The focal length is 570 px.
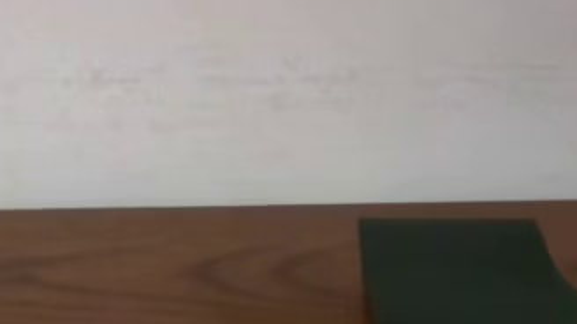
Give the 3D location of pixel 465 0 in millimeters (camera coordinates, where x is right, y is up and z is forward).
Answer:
(173, 157, 579)

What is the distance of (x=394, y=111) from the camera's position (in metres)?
0.642

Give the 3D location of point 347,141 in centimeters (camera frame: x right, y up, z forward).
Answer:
(6.7, 2.2, 66.0)

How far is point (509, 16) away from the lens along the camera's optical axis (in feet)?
1.932

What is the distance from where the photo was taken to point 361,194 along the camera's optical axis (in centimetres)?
69.9

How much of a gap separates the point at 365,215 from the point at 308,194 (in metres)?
0.076

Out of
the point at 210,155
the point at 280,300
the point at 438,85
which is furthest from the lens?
the point at 210,155

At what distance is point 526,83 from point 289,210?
294mm

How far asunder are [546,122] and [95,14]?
49.9 centimetres

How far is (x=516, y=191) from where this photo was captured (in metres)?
0.700

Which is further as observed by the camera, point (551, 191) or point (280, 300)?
point (551, 191)

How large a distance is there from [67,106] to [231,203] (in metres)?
0.220

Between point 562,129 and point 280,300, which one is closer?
point 280,300

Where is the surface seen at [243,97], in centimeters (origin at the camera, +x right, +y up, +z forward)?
(-4.9, 6.9, 63.0)

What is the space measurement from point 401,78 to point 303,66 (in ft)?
0.348

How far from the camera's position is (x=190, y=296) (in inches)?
22.34

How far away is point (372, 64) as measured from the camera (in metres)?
0.612

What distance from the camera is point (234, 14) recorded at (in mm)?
583

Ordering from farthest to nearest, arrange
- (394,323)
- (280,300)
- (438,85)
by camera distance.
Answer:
(438,85), (280,300), (394,323)

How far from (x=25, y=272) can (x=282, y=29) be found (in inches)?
14.62

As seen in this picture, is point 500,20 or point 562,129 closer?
point 500,20

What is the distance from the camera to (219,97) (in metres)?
0.630

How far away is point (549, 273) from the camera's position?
1.927 ft
